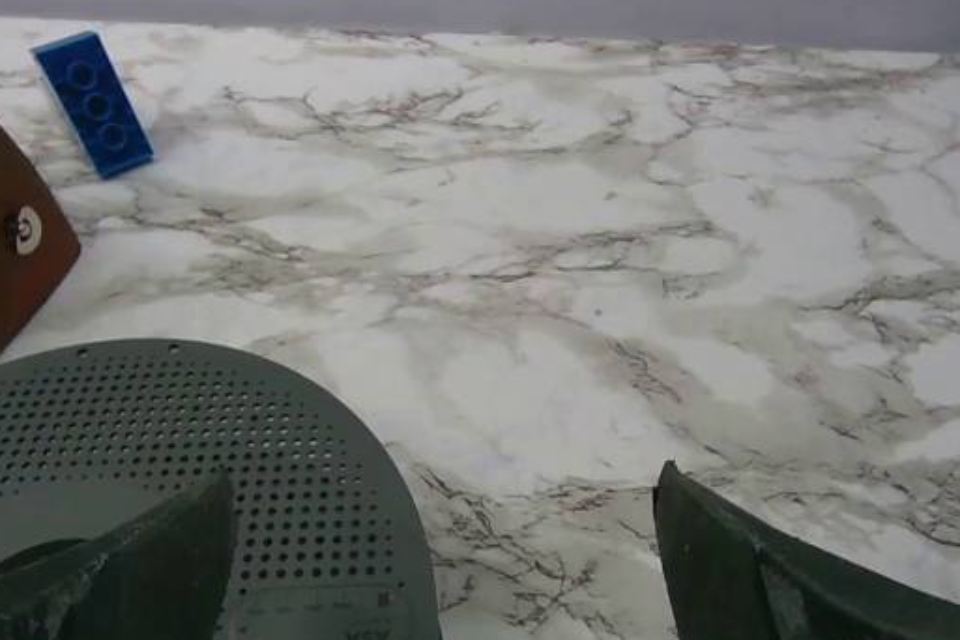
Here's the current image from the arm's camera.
Input: To move the black round spool toward the middle of the image, do I slide it right or left?
Output: right
Input: A helper must lay a rope straight from the camera to one object. Which requires the shortest rope, the blue block at x=79, y=68 or the black round spool?
Output: the black round spool
Input: Which of the gripper's sides, right or left, faces the black round spool from the wrist camera's view?
Output: left
Input: If someone denied that the blue block at x=79, y=68 is farther from the camera than the black round spool, would they be wrong or right?
Output: wrong
